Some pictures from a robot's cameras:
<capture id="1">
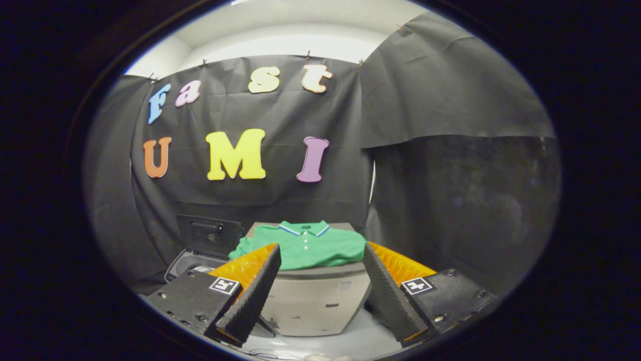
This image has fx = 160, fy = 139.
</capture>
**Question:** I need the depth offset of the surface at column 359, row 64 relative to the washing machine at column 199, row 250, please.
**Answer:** About 0.330 meters further away.

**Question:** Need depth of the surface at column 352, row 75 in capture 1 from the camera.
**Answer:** 0.847 meters.

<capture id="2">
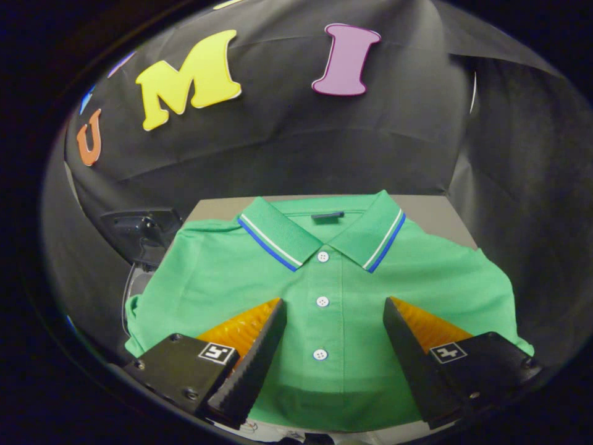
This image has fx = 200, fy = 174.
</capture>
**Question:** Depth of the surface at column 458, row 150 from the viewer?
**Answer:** 0.386 meters.

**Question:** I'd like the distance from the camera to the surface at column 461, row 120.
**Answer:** Roughly 0.316 meters from the viewpoint.

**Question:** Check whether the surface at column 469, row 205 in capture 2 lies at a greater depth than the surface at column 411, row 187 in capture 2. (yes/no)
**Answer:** no

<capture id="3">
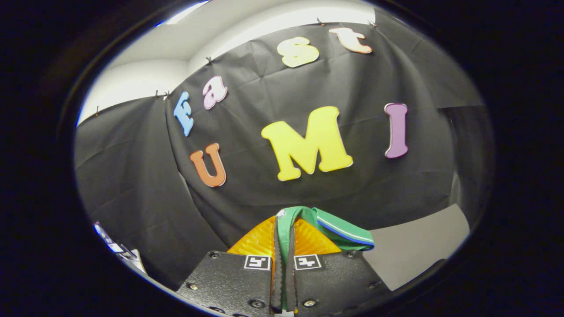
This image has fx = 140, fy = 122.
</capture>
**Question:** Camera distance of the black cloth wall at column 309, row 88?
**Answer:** The black cloth wall at column 309, row 88 sits about 0.529 meters away.

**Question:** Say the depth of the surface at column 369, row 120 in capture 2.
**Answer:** Close to 0.450 meters.

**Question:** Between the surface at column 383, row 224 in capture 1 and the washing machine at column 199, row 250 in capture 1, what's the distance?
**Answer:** Estimated: 0.972 meters.

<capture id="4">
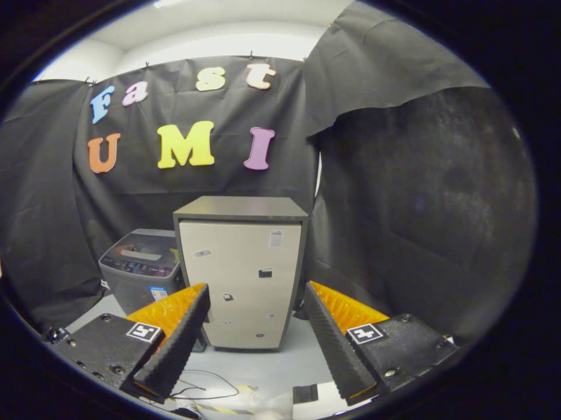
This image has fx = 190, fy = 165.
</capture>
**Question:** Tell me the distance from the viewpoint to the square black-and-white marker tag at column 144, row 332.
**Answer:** Approximately 0.052 meters.

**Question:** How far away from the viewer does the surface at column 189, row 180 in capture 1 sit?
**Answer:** Around 0.720 meters.

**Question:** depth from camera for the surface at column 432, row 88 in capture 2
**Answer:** The surface at column 432, row 88 in capture 2 sits about 0.294 meters away.

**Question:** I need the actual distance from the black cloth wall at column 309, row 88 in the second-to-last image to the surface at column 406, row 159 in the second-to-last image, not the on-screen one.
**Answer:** approx 0.592 meters

